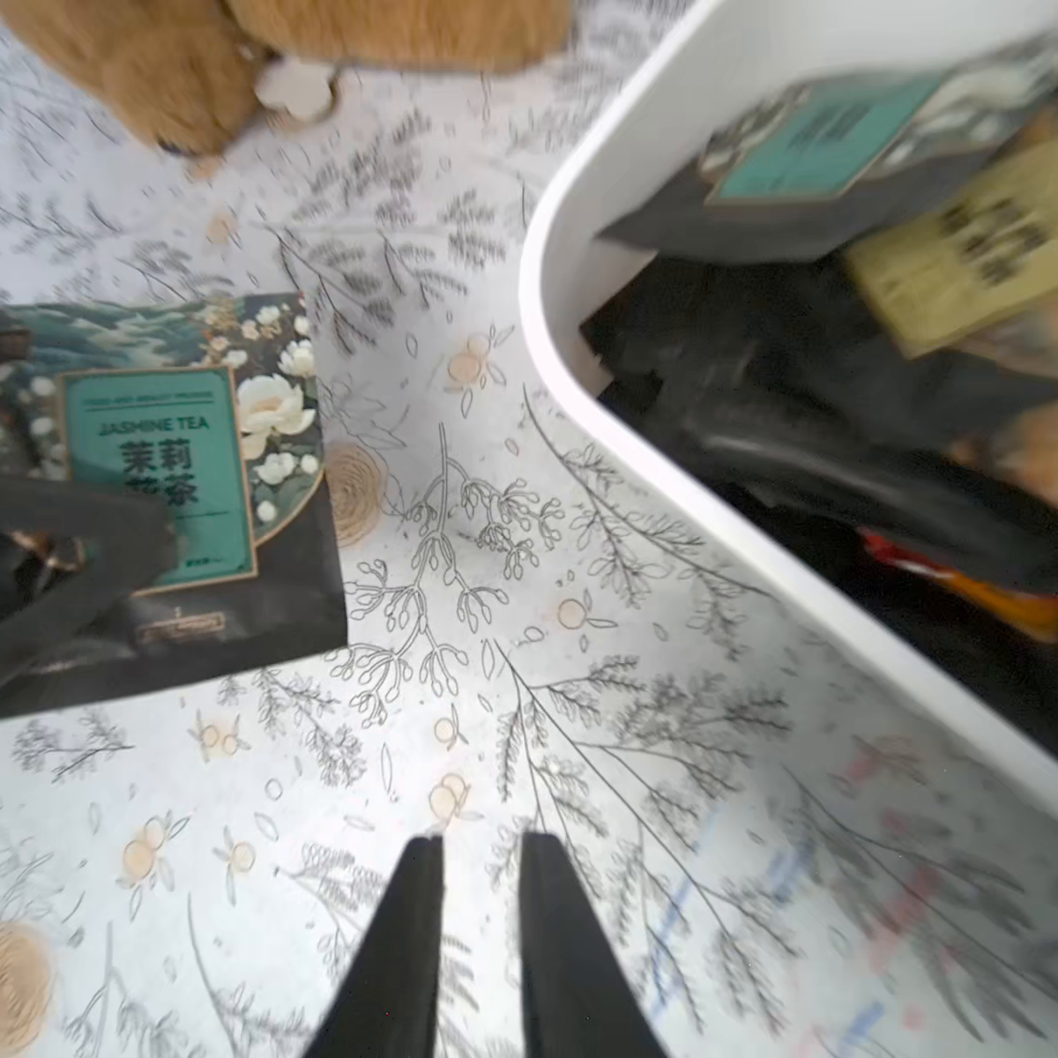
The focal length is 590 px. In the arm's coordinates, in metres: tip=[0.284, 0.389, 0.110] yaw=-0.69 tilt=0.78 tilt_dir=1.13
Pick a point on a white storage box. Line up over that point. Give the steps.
White storage box: pixel (744, 46)
Where the gripper would land: (555, 796)
Error right in the image ≈ 0.066 m
Error up in the image ≈ 0.190 m
Image right, in the arm's axes = (cos(yaw), sin(yaw)) = (cos(-0.69), sin(-0.69)) = (0.771, -0.637)
Image up, in the arm's axes = (-sin(yaw), cos(yaw)) = (0.637, 0.771)
Move = error right × image right + error up × image up = 0.066 × (0.771, -0.637) + 0.190 × (0.637, 0.771) = (0.172, 0.104) m
New position = tip + move = (0.284, 0.389) + (0.172, 0.104) = (0.456, 0.493) m
Distance to move = √(0.172² + 0.104²) = 0.201 m
Lined up to begin with (within 0.02 m)? 0.201 ≥ 0.02, so no
